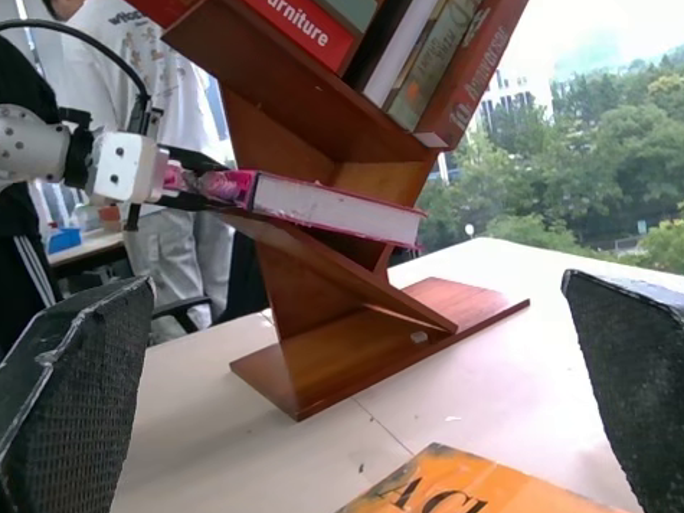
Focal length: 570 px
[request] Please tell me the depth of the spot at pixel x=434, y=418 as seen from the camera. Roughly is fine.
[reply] About 43 centimetres.
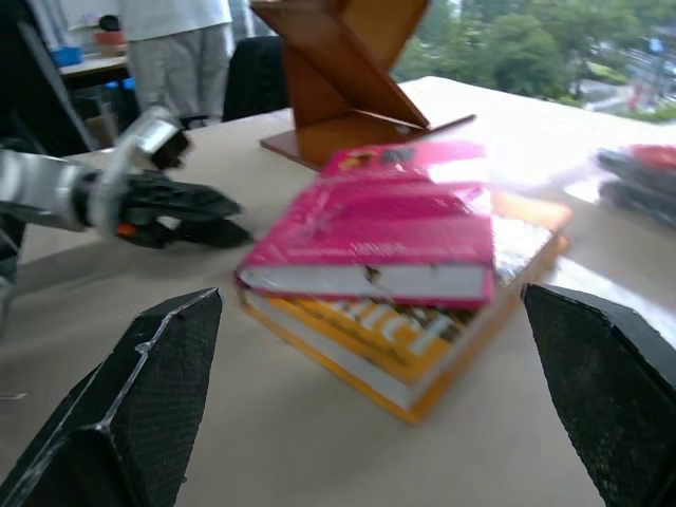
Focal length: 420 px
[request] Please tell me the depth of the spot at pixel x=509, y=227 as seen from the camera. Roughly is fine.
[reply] About 30 centimetres.
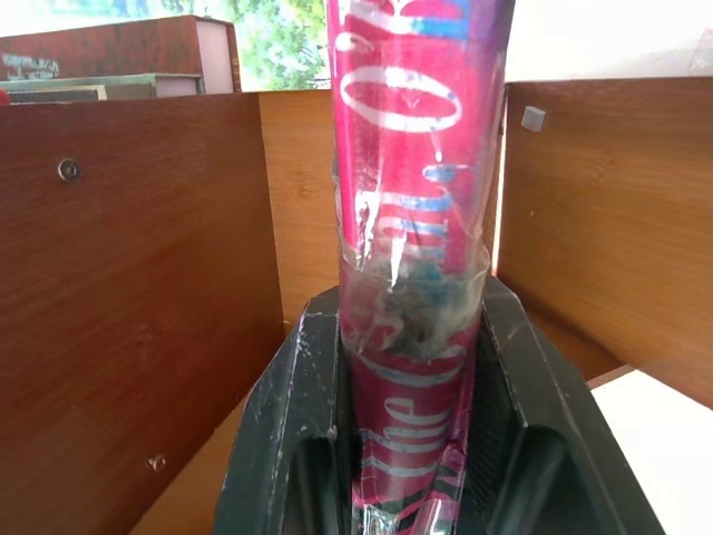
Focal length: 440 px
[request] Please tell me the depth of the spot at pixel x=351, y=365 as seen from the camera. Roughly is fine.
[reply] About 7 centimetres.
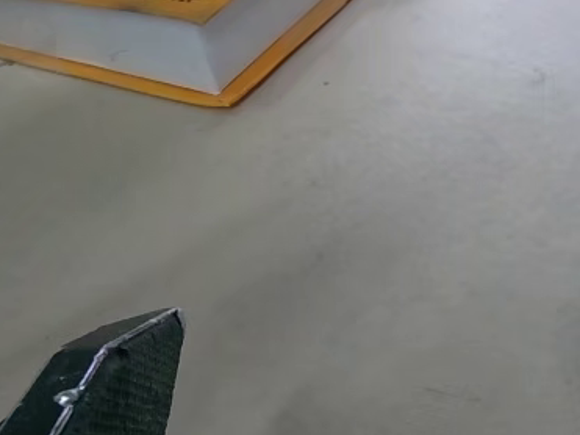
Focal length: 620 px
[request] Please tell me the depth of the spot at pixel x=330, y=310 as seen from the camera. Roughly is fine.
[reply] About 13 centimetres.
